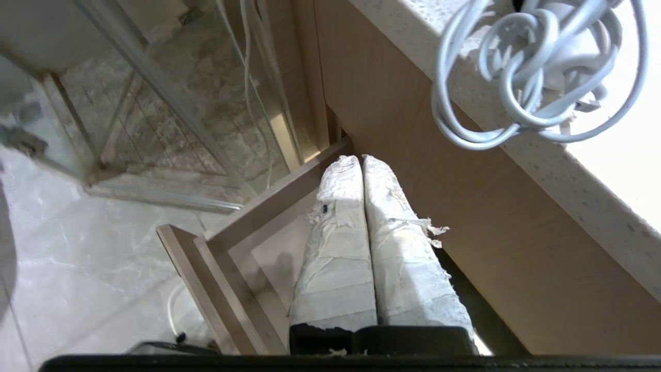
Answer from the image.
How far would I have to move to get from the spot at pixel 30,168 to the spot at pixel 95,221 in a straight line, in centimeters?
34.4 centimeters
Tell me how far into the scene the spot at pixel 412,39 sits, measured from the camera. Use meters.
0.238 meters
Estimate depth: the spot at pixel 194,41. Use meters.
1.307 meters
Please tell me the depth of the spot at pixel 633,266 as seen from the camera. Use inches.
7.3 inches
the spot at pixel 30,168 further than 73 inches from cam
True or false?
false
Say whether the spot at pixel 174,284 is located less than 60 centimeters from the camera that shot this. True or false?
false
